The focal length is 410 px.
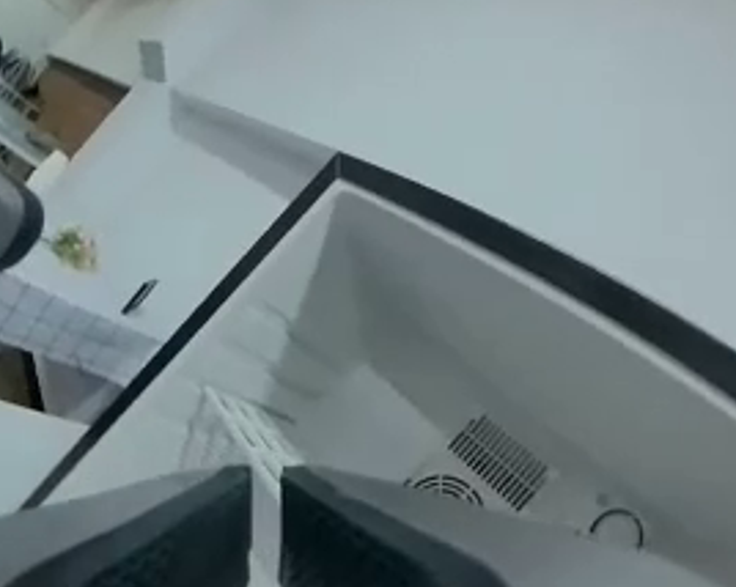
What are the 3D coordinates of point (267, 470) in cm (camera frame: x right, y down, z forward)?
(-6.7, 12.8, 28.0)

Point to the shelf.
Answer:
[223, 423]

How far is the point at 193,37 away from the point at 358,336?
2.161 meters

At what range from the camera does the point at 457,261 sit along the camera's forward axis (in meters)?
0.276

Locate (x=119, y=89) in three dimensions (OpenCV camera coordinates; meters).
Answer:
(-1.841, -1.601, 2.577)

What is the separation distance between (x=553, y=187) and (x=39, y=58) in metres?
5.912

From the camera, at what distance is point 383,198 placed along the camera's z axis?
0.296m

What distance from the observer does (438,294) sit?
13.86 inches

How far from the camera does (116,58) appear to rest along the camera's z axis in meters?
2.647

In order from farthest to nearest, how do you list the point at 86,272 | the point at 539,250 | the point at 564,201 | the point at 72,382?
the point at 72,382, the point at 86,272, the point at 564,201, the point at 539,250

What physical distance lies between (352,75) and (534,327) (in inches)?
50.29

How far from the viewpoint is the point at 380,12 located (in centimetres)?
141.0

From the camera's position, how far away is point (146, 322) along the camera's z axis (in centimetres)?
112.5

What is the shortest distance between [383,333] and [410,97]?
3.004 feet

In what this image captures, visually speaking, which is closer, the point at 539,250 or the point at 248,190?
the point at 539,250

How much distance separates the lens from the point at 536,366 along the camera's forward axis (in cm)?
30.9

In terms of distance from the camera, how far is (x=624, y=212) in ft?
2.631

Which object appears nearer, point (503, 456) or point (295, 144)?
point (503, 456)
